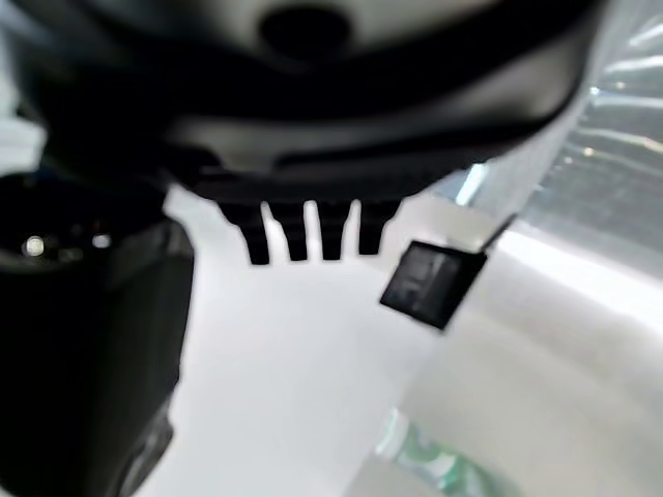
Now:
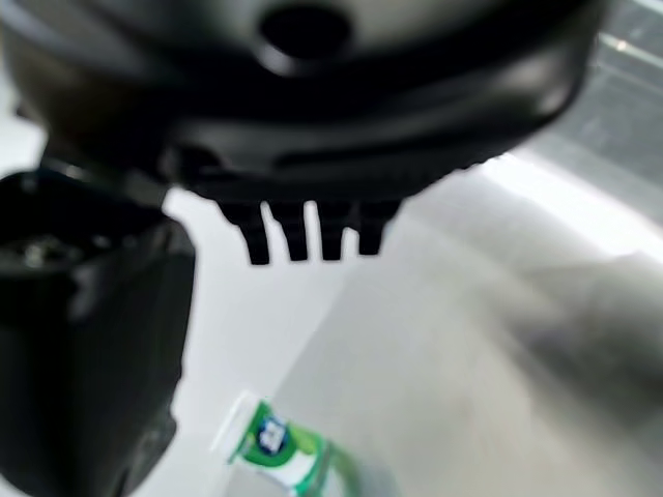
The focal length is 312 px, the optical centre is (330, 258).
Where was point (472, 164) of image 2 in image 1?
on the gripper
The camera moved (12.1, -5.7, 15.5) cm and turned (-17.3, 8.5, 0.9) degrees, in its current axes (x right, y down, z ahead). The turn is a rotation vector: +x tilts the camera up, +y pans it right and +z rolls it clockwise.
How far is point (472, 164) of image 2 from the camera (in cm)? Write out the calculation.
In image 1: it moves with the camera, so can't triangulate
Estimated depth ≈ 6.5 cm
